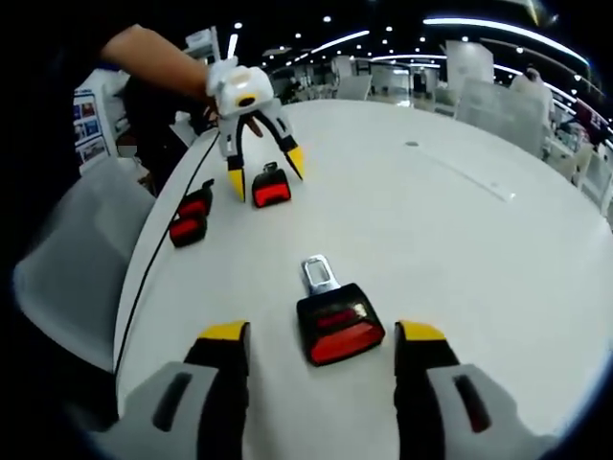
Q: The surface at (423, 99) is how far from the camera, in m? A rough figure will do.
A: 4.06 m
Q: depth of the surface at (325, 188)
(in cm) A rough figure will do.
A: 28 cm
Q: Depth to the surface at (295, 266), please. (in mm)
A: 184 mm
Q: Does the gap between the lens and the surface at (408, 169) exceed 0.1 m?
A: yes
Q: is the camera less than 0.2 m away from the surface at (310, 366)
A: yes
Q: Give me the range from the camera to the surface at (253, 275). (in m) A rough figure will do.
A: 0.18 m
